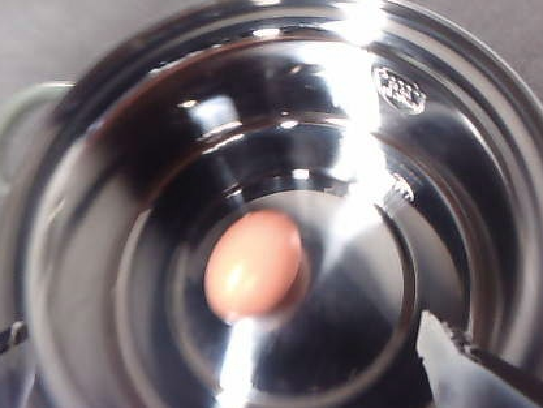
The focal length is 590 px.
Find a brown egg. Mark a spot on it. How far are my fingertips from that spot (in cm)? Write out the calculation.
Where the fingertips would meet: pixel (231, 339), depth ≈ 13.4 cm
Brown egg: pixel (254, 263), depth ≈ 27.7 cm
Ahead = object depth − fingertip depth = 27.7 − 13.4 = 14.3 cm
Right of the fingertips ≈ 1.1 cm
Down from the fingertips ≈ -0.8 cm
Distance = √(ahead² + right² + down²) = √(14.3² + 1.1² + (-0.8)²) = 14.4 cm
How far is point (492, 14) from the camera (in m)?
0.39
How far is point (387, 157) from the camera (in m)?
0.29
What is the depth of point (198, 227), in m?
0.32
